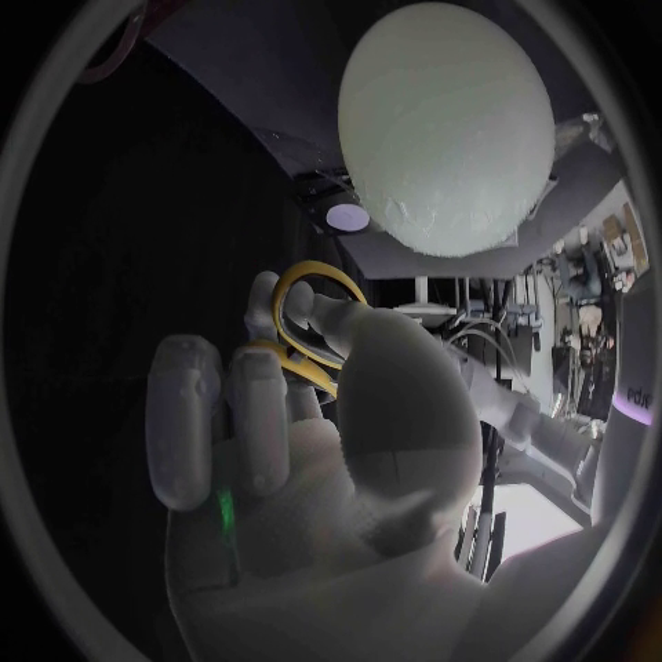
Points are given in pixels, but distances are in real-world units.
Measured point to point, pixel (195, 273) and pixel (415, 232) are 0.476 m apart.
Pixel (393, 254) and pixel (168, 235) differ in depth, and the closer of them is pixel (168, 235).
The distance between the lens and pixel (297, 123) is 0.175 m.
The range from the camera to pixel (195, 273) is 0.388 m.
